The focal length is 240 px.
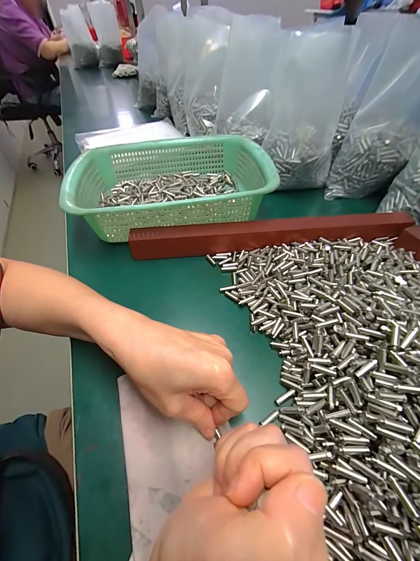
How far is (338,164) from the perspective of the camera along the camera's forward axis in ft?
1.42

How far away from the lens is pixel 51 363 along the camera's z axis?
0.48m

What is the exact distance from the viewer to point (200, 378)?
0.17 meters

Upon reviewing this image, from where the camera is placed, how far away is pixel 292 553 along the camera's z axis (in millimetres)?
81

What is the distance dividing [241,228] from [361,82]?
1.136 feet

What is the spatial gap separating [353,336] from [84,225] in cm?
35.6

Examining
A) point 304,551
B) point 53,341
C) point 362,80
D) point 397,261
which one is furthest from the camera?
point 53,341

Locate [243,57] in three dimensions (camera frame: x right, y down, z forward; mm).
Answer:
(65, -427, 455)

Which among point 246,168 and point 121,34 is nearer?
point 246,168

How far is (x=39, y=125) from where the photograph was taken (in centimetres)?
202.7

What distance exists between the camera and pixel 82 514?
17.1 centimetres

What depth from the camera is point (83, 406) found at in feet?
0.71

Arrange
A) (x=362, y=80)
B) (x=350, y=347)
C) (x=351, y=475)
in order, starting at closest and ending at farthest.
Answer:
(x=351, y=475) < (x=350, y=347) < (x=362, y=80)

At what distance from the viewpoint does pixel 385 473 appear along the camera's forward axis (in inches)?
6.22

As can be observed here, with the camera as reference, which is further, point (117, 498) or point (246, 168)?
point (246, 168)

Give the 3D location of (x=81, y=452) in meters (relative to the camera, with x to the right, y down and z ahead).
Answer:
(-0.105, 0.141, 0.195)

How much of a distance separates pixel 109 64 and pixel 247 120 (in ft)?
4.37

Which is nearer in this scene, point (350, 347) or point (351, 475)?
point (351, 475)

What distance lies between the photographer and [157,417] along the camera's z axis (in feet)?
0.68

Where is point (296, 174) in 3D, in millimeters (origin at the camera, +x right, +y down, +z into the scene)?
(153, -187, 418)

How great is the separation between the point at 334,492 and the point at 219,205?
1.005 ft

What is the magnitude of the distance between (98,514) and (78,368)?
0.12m

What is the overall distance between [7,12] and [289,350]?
8.192 ft
